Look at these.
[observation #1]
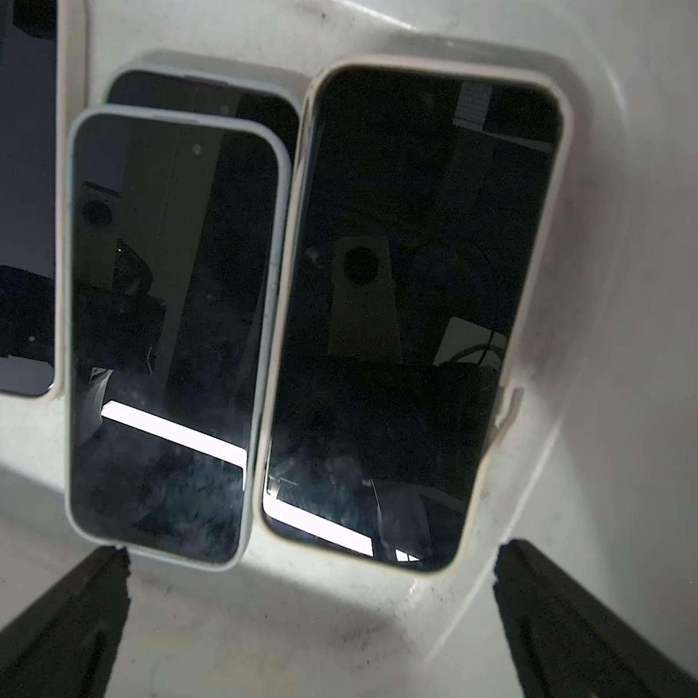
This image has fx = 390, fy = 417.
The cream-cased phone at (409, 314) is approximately 3.1 in in width.
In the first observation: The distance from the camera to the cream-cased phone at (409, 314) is 5.1 in.
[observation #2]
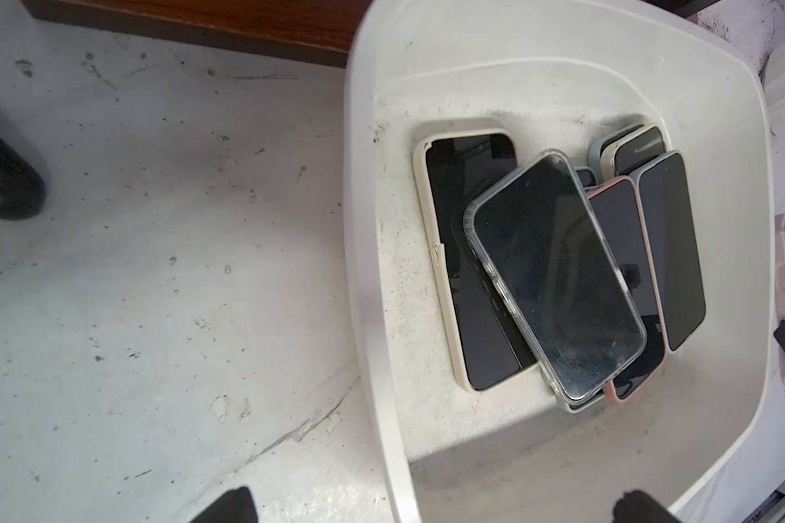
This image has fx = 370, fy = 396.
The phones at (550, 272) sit 9.6 in from the camera.
